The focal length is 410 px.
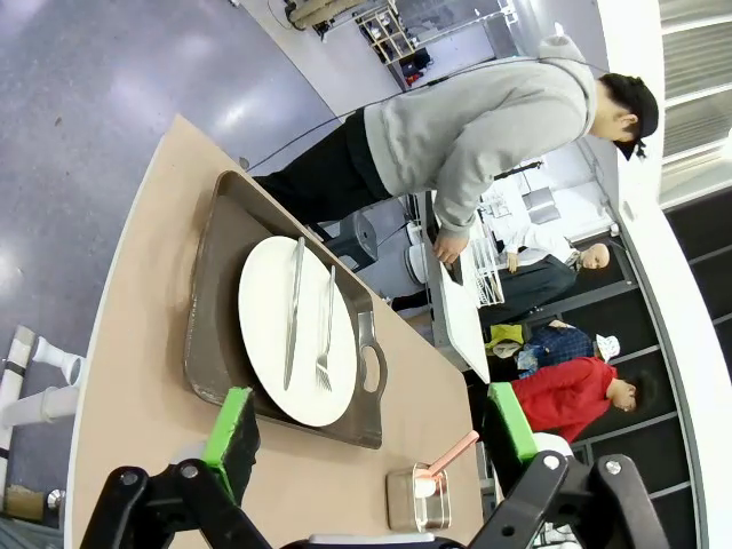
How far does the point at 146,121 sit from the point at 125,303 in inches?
56.68

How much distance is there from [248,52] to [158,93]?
1.045 meters

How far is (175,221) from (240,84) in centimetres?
209.2

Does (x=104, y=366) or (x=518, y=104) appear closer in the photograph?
(x=104, y=366)

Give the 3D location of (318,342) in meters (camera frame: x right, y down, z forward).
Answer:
(-0.065, 0.086, 0.573)

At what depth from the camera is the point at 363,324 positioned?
0.722 meters

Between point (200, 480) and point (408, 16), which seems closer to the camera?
point (200, 480)

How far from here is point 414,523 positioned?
579mm

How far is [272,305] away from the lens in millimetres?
503

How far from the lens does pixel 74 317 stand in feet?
3.256

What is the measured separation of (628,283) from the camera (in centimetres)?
402.3

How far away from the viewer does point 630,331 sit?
12.579 ft

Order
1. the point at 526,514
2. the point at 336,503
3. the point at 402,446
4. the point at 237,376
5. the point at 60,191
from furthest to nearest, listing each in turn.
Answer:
the point at 60,191 > the point at 402,446 > the point at 336,503 > the point at 237,376 > the point at 526,514

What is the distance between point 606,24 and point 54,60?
3206 mm

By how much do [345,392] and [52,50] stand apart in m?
1.548

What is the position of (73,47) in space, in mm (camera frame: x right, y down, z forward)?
(-1102, -883, 1110)

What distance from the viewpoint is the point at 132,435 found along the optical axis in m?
0.292

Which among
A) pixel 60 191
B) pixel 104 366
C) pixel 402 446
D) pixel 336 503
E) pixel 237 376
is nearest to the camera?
pixel 104 366

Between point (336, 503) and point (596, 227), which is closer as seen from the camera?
point (336, 503)

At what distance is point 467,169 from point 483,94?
19.3 centimetres

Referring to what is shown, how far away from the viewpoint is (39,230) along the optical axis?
0.937 metres

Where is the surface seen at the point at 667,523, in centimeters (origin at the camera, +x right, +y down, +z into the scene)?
(274.8, 220.3, 257.5)

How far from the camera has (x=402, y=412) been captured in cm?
79.3
